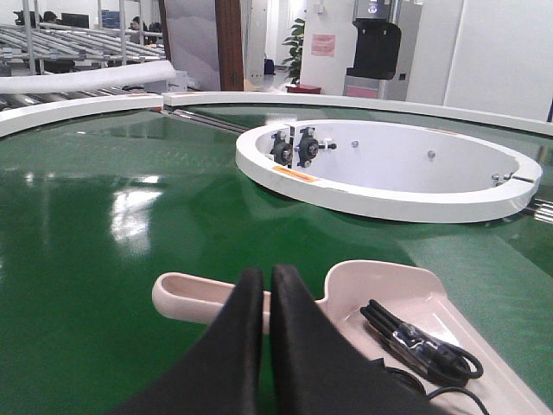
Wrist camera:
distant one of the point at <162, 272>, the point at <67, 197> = the point at <67, 197>
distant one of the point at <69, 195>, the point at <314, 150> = the point at <314, 150>
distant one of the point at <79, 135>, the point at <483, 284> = the point at <79, 135>
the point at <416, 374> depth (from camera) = 34.1 centimetres
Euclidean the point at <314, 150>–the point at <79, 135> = 56.1 centimetres
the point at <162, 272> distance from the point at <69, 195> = 26.7 centimetres
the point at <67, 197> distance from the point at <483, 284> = 55.9 centimetres
